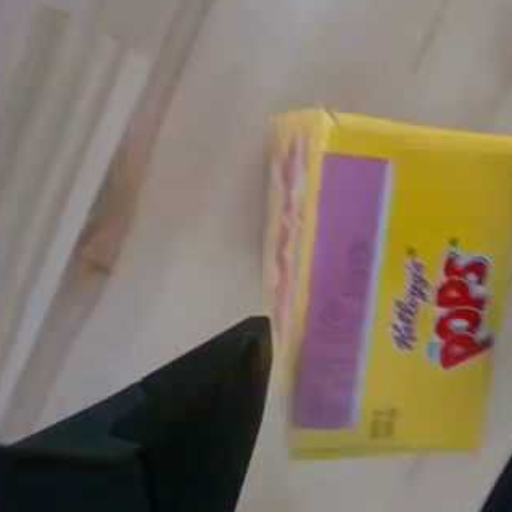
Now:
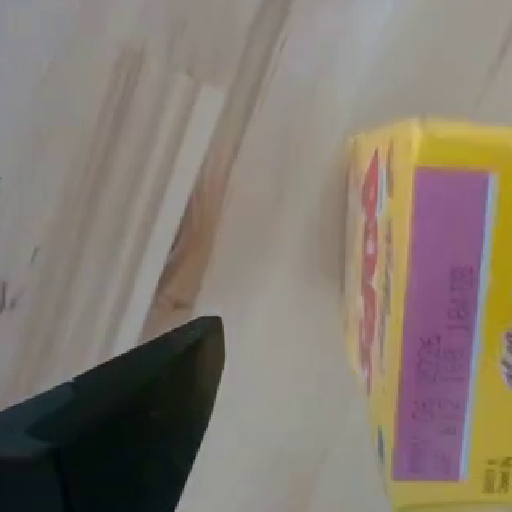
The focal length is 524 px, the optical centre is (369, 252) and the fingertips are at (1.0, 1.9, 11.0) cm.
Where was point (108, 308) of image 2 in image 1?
[23, 268]
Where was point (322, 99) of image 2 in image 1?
[249, 75]
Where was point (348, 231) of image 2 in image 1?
[269, 202]
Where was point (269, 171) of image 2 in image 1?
[194, 140]
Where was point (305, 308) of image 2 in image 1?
[225, 273]
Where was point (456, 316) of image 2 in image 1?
[353, 285]
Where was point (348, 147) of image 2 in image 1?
[270, 126]
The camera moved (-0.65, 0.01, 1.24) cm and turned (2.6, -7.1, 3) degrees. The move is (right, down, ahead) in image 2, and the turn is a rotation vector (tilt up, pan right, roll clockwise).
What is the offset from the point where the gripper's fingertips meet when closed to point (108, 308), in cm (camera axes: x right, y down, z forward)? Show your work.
Same point in image 1: (23, 268)
Lens distortion: small
Without the rotation = (23, 268) rotated by (-2.6, 7.1, -3) degrees = (111, 305)
Disparity in x = 111 - 108 = 3 px, too small to triangulate
Depth ≈ 20.1 cm
Right of the camera = (x - centre x) · depth / focal length = (108 - 369) · 20.1 / 524 = -10.0 cm
Down from the camera = (y - centre y) · depth / focal length = (308 - 252) · 20.1 / 524 = 2.1 cm
Offset = (right, down, depth) - fingertips = (-10.0, 2.1, 20.1) - (1.0, 1.9, 11.0) = (-11.0, 0.2, 9.1) cm
Between the fingers? no
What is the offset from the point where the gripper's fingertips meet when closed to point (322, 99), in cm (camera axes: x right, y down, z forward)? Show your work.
Same point in image 1: (249, 75)
Lens distortion: small, but the shift is too small to rely on once the turn is undone
Depth ≈ 19.7 cm
Right of the camera = (x - centre x) · depth / focal length = (322 - 369) · 19.7 / 524 = -1.8 cm
Down from the camera = (y - centre y) · depth / focal length = (99 - 252) · 19.7 / 524 = -5.8 cm
Offset = (right, down, depth) - fingertips = (-1.8, -5.8, 19.7) - (1.0, 1.9, 11.0) = (-2.8, -7.7, 8.7) cm
Between the fingers? no
